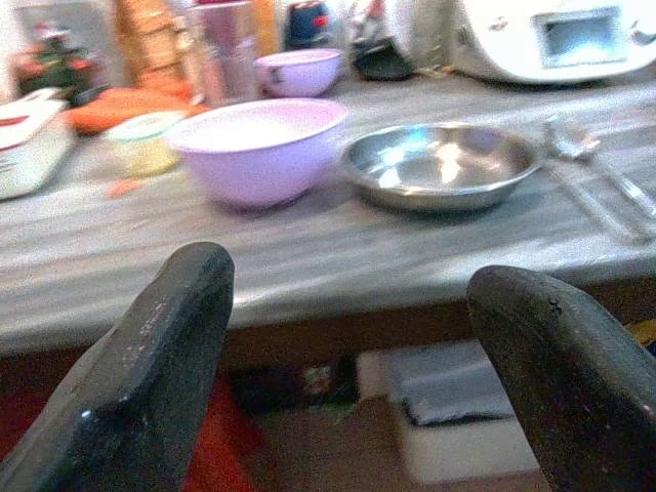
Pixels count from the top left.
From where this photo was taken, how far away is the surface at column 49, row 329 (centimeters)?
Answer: roughly 25.1 centimeters
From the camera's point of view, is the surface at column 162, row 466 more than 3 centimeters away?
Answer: yes
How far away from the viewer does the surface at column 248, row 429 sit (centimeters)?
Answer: roughly 83.5 centimeters
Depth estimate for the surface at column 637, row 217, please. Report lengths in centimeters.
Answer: roughly 28.8 centimeters
